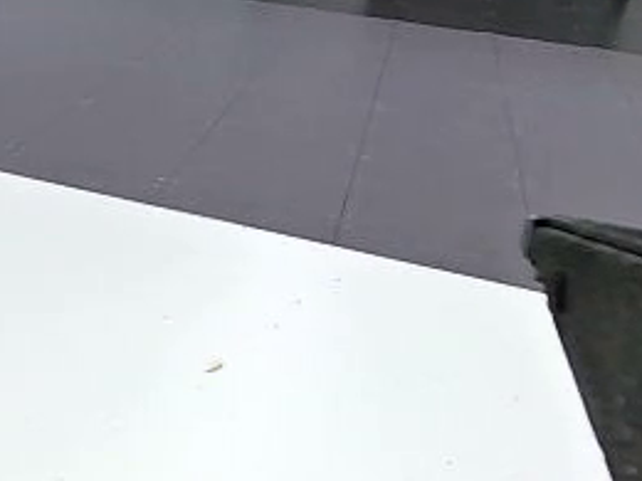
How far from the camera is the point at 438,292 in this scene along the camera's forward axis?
427mm

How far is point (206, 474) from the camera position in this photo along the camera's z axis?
0.29m

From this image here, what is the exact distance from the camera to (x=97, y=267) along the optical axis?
1.298ft

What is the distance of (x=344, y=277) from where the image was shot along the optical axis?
1.398ft

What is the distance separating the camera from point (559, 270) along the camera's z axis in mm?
94

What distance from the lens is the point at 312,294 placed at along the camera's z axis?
15.94 inches

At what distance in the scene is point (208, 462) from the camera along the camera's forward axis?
0.29 metres

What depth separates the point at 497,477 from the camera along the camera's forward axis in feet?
1.02

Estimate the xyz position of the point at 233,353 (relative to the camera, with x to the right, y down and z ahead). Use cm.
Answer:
(-4.2, 5.3, 34.9)

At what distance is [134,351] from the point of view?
33.9 centimetres
